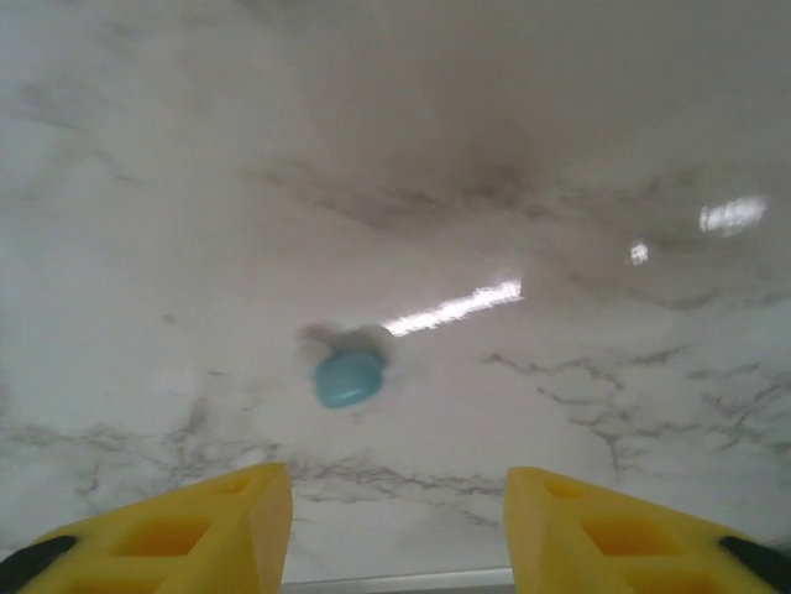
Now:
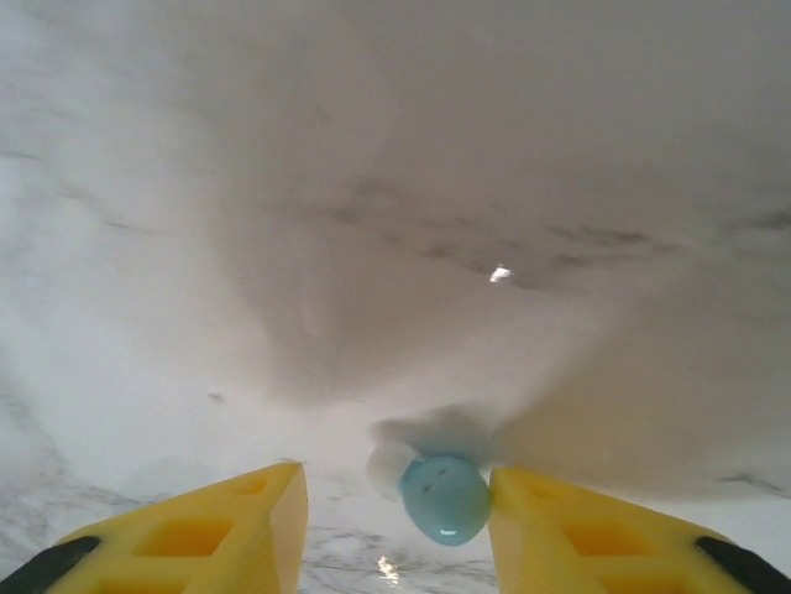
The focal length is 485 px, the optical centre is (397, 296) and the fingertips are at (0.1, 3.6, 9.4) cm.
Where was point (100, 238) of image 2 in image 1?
[109, 188]
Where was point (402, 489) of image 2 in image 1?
[317, 374]
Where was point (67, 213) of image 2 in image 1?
[86, 167]
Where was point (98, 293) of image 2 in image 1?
[95, 231]
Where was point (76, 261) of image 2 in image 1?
[84, 205]
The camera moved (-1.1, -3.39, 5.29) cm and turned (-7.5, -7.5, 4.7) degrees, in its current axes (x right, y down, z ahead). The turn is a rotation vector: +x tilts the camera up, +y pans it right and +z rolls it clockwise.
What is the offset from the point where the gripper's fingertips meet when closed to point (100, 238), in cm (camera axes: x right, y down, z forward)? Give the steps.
Match in image 1: (109, 188)
Lens distortion: small
Corrected for the turn = (109, 188) rotated by (7.5, 7.5, -4.7) degrees = (171, 150)
Parallax in y = 150 - 238 = -88 px
Pixels from centre = 150 - 296 = -146 px
Depth = (focal length × move down - pixels from centre × move ahead) / parallax = (485 × (-3.39) - (-146) × 5.29) / (-88) = (-1644.15 - (-772.34)) / (-88) = -871.81 / (-88) = 9.9 cm
Right of the camera = (x - centre x) × depth / focal length = (100 - 397) × 9.9 / 485 = -6.1 cm
Down from the camera = (y - centre y) × depth / focal length = (238 - 296) × 9.9 / 485 = -1.2 cm
From the fingertips = (right, down, depth) - fingertips = (-6.1, -1.2, 9.9) - (0.1, 3.6, 9.4) = (-6.2, -4.8, 0.5) cm
Between the fingers? no
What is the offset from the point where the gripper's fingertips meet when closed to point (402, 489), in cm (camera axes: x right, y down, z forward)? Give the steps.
Match in image 1: (317, 374)
Lens distortion: small
Corrected for the turn = (317, 374) rotated by (7.5, 7.5, -4.7) degrees = (386, 313)
Parallax in y = 313 - 489 = -176 px
Pixels from centre = 313 - 296 = 17 px
Depth = (focal length × move down - pixels from centre × move ahead) / parallax = (485 × (-3.39) - 17 × 5.29) / (-176) = (-1644.15 - 89.93) / (-176) = -1734.08 / (-176) = 9.9 cm
Right of the camera = (x - centre x) × depth / focal length = (402 - 397) × 9.9 / 485 = 0.1 cm
Down from the camera = (y - centre y) × depth / focal length = (489 - 296) × 9.9 / 485 = 3.9 cm
From the fingertips = (right, down, depth) - fingertips = (0.1, 3.9, 9.9) - (0.1, 3.6, 9.4) = (0.0, 0.3, 0.5) cm
Between the fingers? yes
